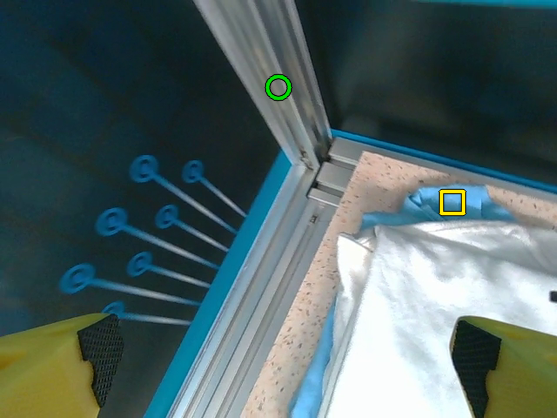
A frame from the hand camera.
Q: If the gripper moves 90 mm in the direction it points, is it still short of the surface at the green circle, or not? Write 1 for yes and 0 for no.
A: 1
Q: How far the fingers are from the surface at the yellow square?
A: 212 mm
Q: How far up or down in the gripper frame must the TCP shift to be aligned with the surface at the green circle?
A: Up by 38 mm
